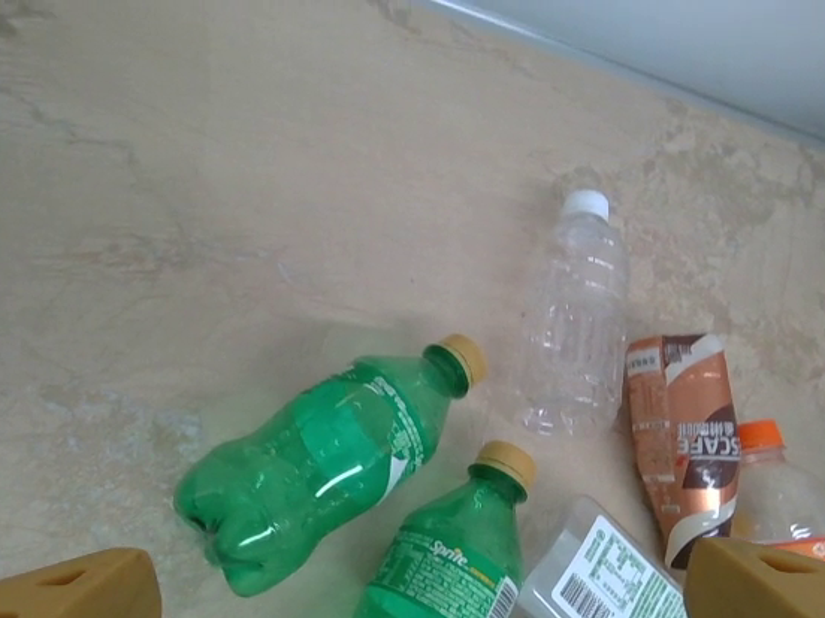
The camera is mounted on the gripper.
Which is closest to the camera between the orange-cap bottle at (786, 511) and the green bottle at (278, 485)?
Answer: Pretty sure it's the green bottle.
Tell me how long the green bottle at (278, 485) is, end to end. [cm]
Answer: That's around 15.8 centimetres.
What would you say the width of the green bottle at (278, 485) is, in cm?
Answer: That'd be about 5.8 centimetres.
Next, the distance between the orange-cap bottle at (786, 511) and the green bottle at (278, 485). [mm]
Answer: Roughly 298 millimetres in a straight line.
